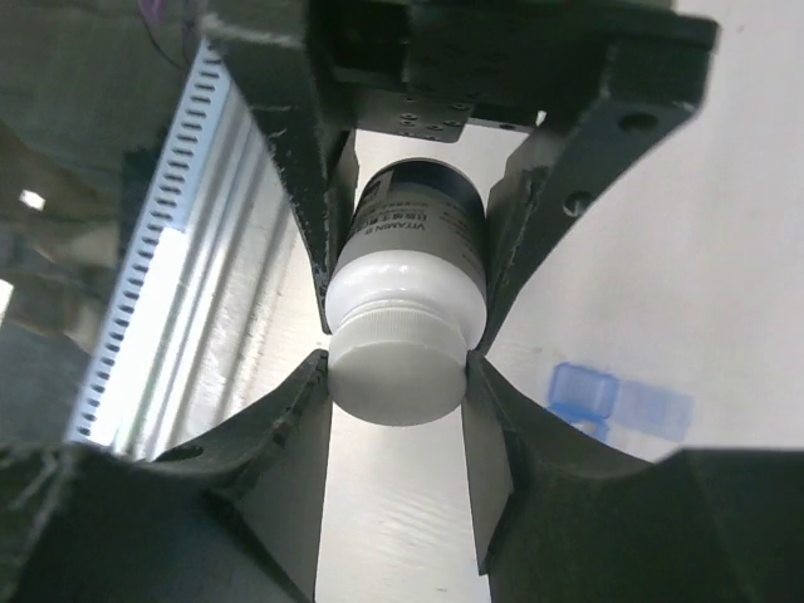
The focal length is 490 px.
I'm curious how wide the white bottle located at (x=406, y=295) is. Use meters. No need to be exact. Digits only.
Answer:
0.05
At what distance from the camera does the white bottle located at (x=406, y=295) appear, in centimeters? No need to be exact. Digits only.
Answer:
14
